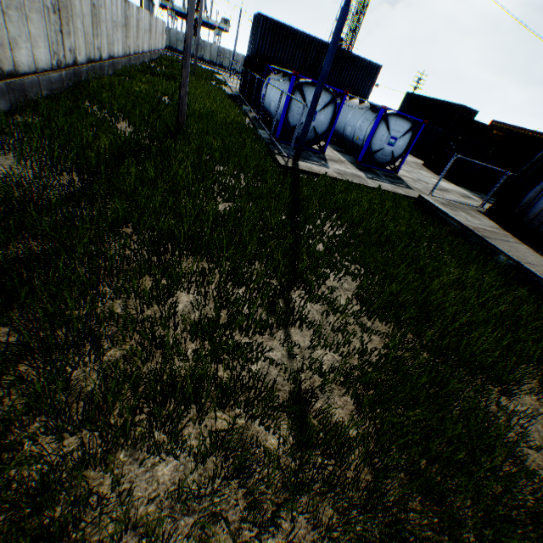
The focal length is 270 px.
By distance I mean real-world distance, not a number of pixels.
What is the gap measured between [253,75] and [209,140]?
15.2 metres

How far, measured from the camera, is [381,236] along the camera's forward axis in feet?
24.5

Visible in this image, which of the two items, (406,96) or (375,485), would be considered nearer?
(375,485)

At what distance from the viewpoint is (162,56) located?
1294 inches

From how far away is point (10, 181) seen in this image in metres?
4.73

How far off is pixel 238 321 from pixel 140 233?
231cm

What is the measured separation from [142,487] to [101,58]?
18536 mm

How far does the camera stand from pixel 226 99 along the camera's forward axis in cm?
1873

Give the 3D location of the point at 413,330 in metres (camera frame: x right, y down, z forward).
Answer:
(2.52, 1.05, 4.81)

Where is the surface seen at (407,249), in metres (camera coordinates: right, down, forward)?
(3.61, -0.60, 7.19)

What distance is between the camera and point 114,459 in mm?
2184

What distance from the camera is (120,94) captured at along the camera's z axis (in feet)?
37.4

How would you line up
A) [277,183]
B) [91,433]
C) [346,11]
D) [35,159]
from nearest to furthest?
[91,433] < [35,159] < [277,183] < [346,11]

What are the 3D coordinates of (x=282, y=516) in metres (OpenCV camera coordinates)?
(0.08, 1.92, 2.13)

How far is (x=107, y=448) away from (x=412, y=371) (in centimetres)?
378

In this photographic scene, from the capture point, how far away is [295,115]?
13680 mm

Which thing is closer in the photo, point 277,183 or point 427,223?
point 277,183

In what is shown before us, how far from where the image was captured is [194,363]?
3.28 metres

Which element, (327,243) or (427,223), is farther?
(427,223)

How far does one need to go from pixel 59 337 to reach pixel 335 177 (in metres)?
11.2

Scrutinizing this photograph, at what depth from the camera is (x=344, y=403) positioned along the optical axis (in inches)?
135

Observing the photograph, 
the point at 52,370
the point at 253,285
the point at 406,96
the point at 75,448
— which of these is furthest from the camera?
the point at 406,96

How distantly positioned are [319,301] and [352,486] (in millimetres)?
2728
